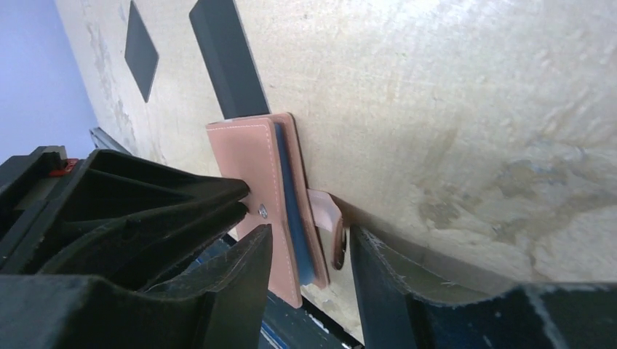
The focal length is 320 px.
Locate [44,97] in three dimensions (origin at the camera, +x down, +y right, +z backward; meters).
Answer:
(-0.145, -0.483, -0.559)

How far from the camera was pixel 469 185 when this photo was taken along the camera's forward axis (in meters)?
0.103

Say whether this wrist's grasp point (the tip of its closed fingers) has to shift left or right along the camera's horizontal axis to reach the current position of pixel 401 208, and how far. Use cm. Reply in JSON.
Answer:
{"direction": "right", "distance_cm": 3.7}

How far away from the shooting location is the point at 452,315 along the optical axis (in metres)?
0.041

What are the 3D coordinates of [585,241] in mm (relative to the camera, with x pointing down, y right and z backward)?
(17, 73, -84)

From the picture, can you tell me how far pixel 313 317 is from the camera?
0.209 m

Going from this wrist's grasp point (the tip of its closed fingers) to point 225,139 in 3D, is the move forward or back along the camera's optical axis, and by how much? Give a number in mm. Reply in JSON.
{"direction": "forward", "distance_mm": 40}

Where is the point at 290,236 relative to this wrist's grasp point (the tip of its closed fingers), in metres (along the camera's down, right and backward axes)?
(0.005, -0.011, -0.024)

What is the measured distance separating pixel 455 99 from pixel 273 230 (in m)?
0.117

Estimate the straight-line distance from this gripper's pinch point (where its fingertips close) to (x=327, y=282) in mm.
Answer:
51

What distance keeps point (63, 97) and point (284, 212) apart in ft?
2.069

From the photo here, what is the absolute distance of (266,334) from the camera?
273mm

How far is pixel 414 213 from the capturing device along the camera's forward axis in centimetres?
12.3

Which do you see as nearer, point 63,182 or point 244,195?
point 63,182

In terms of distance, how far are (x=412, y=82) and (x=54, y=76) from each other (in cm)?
69.0

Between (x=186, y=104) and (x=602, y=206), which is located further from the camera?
(x=186, y=104)

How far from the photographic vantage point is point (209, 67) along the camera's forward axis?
20.2 centimetres

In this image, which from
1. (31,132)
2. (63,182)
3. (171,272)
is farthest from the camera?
(31,132)

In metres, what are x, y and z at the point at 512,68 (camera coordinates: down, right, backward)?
(-0.029, 0.053, -0.083)

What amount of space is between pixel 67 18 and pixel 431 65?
591mm

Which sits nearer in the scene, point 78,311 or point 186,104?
point 78,311

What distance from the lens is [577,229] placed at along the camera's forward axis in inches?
3.34

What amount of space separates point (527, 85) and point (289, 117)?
3.98 inches

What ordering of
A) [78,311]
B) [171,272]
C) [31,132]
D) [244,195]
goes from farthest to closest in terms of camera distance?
[31,132]
[244,195]
[171,272]
[78,311]

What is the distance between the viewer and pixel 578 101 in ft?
0.248

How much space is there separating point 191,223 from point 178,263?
21mm

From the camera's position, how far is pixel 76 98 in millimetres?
591
